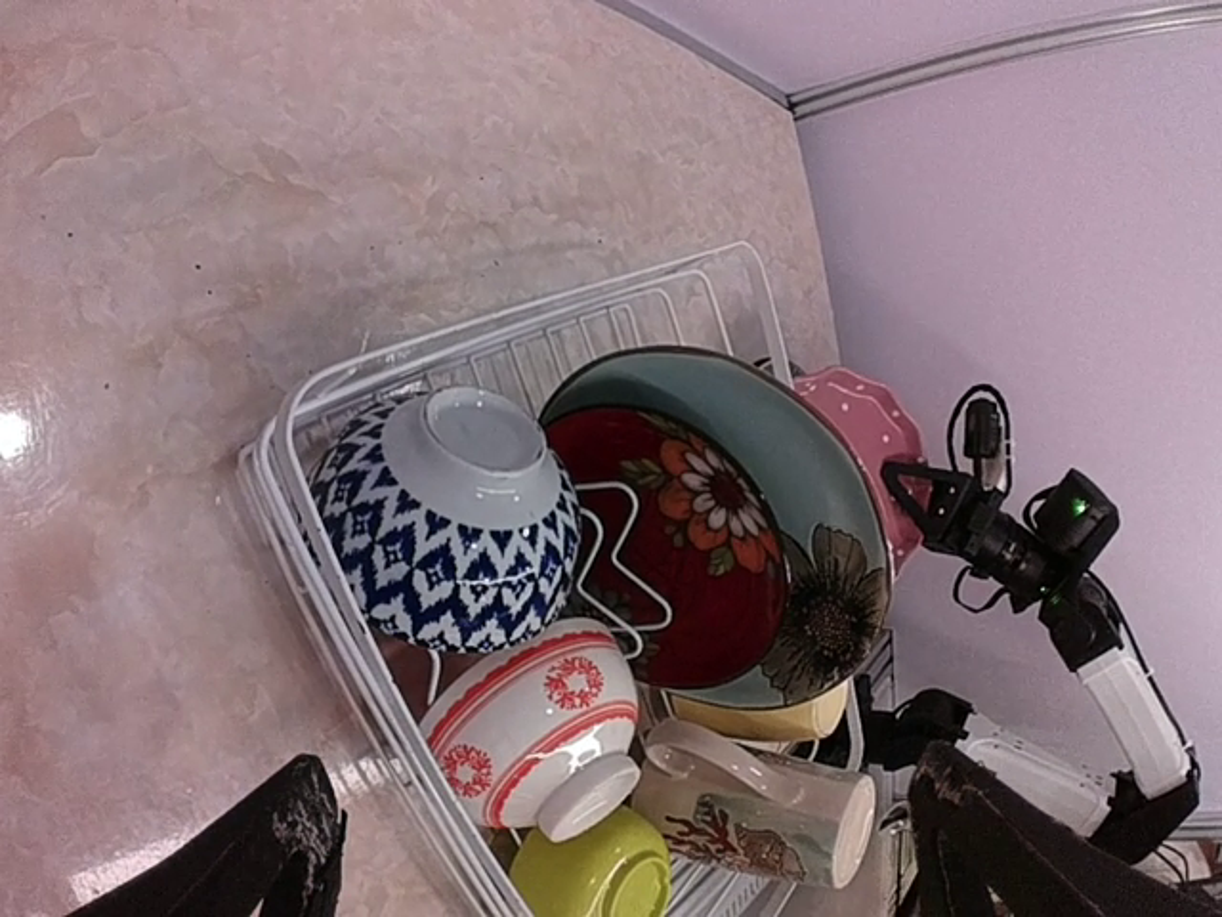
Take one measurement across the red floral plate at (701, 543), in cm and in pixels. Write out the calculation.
Physical span ≈ 13.0 cm
Opposite edges: (645, 413), (713, 684)
Span in the image = sqrt((713 - 645)^2 + (684 - 413)^2) = 279 px
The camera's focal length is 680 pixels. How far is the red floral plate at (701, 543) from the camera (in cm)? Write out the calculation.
Depth = focal length * physical span / span in the image = 680 * 13.0 / 279 = 31.7 cm
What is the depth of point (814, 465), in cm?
25.5
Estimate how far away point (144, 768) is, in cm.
21.1
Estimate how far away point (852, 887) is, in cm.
75.4
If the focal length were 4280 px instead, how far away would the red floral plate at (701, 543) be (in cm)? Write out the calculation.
Depth = focal length * physical span / span in the image = 4280 * 13.0 / 279 = 199.4 cm
